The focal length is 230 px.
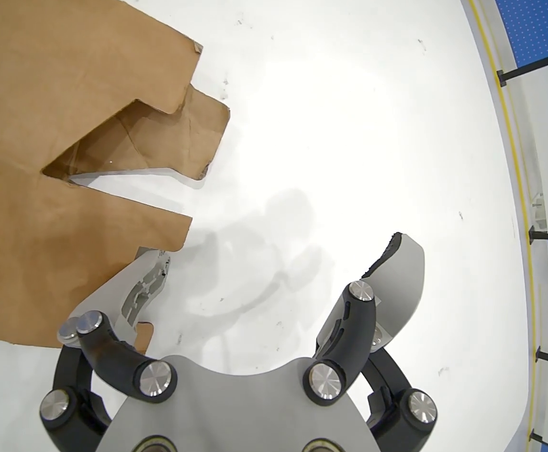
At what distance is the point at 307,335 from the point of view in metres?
0.16

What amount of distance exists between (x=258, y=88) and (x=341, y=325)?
0.468 feet

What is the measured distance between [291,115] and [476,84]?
0.29 meters

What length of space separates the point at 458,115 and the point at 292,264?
262mm

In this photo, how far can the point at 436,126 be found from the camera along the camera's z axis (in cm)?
23.9

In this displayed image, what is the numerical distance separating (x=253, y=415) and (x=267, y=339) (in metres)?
0.10

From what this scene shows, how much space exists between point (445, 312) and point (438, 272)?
0.04 meters

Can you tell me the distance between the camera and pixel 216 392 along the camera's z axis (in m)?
0.06

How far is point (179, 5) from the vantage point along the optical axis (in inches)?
4.85

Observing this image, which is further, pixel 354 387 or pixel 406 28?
pixel 406 28

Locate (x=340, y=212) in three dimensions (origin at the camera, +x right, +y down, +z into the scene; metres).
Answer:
(0.046, -0.008, 0.177)

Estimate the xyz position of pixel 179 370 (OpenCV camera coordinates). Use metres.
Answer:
(-0.027, 0.040, 0.060)

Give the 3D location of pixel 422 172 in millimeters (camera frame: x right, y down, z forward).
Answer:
(137, -49, 226)

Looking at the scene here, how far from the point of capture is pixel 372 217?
193 mm

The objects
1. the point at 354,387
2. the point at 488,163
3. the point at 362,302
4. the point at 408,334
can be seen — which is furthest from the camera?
the point at 488,163

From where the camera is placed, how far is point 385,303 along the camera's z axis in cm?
8.6

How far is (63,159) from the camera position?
0.308 ft

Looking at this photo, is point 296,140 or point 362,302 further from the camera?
point 296,140

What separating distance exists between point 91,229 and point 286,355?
0.14 m

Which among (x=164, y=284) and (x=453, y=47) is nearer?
(x=164, y=284)

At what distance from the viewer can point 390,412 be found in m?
0.07

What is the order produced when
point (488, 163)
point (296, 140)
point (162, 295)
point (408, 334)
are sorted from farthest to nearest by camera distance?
point (488, 163), point (408, 334), point (296, 140), point (162, 295)

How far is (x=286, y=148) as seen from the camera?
0.16 m
